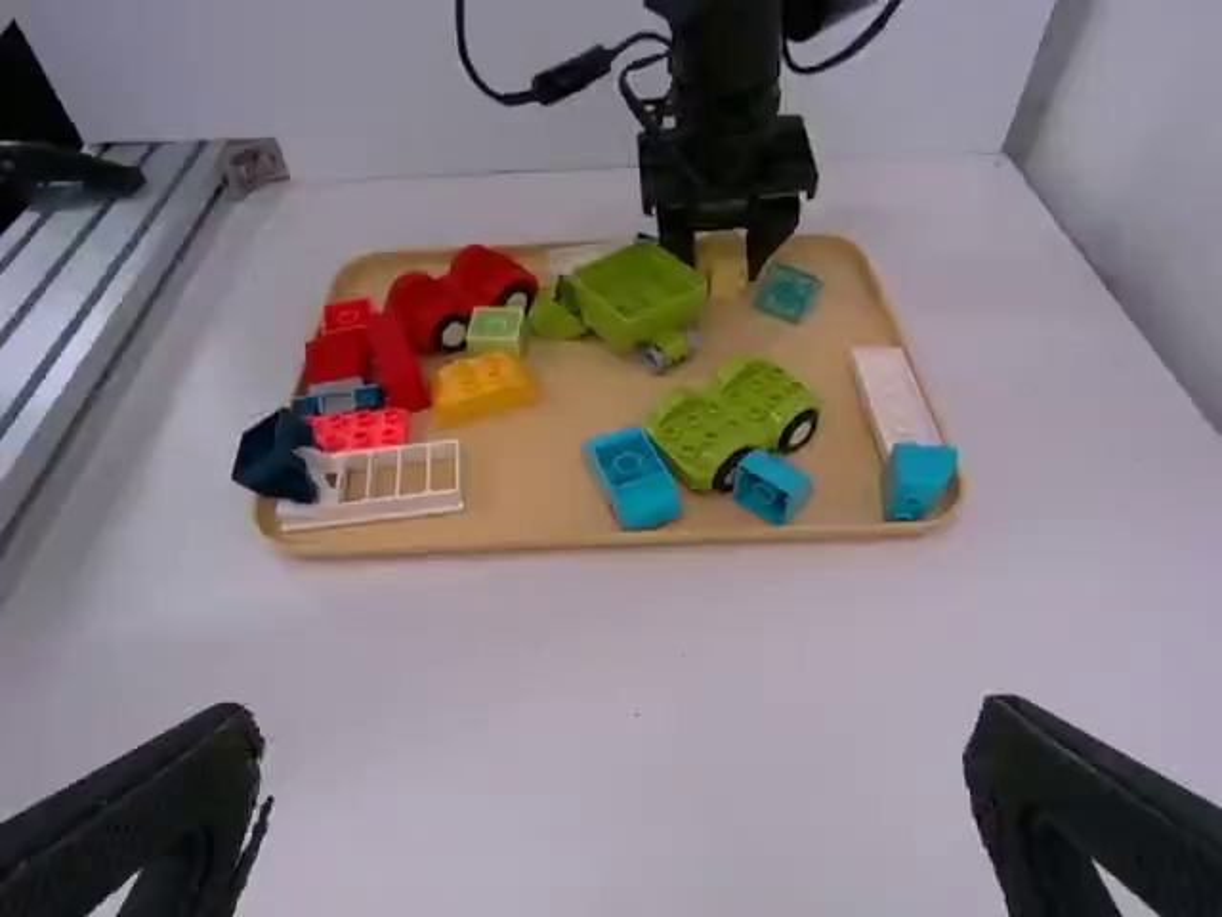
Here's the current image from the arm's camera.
longest dimension the block
Reply in plain English.
=> Looks like 2.3 in.
What gripper opening do I need for the block? Reply in plain English.
=> I'd put it at 1.4 in.
How far is the yellow-orange brick @ (487,388) from the block @ (631,480)? Reply in plain English.
=> Just about 4.3 in.
camera to the block distance pls
Reply in plain English.
=> Depth: 15.4 in.
